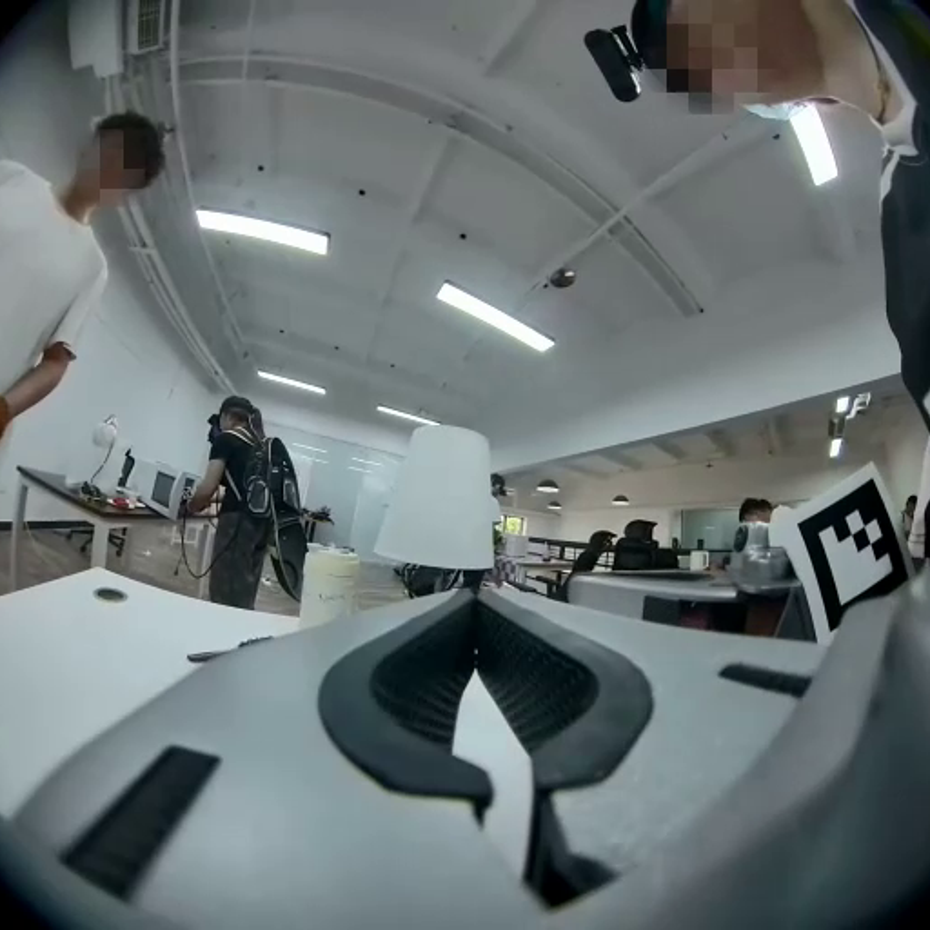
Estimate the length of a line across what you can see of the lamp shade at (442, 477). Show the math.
Physical span: about 16.7 cm
Endpoints: (432, 565), (448, 426)
Span in the image = sqrt((448 - 432)^2 + (565 - 426)^2) = 140 px
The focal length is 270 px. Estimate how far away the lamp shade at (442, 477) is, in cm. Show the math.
Distance = focal length * physical span / span in the image = 270 * 16.7 / 140 = 32.2 cm
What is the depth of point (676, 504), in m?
5.251
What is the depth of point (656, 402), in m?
2.672
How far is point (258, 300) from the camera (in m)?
2.998
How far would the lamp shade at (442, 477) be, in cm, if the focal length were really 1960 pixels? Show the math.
Distance = focal length * physical span / span in the image = 1960 * 16.7 / 140 = 233.8 cm
